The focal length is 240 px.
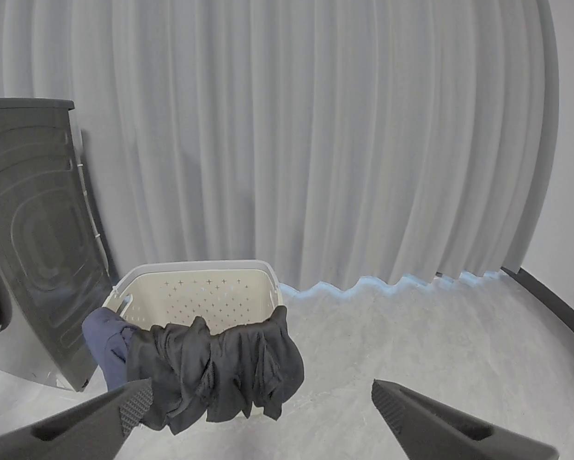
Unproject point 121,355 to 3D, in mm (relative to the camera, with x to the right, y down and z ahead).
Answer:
(-281, 210, 317)

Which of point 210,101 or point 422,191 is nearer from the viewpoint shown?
point 210,101

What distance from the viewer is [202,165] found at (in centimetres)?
78.2

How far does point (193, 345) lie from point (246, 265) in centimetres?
27.5

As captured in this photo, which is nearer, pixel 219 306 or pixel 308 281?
pixel 219 306

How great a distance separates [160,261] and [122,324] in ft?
1.956

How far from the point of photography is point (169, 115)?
785mm

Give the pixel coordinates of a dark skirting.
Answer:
[561, 309]

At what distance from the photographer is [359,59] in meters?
0.742

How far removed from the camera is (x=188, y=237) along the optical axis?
0.964 m

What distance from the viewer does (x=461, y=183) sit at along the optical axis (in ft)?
3.106

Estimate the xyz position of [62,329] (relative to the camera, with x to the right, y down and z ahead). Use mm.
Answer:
(-625, 263, 459)

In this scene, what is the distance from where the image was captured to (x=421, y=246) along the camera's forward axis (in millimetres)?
1093

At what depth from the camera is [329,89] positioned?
77.1 centimetres

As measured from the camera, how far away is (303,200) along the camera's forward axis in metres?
0.918

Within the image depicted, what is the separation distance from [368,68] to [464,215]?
81.7 cm

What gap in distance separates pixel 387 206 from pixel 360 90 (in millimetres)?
461

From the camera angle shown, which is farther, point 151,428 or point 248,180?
point 248,180
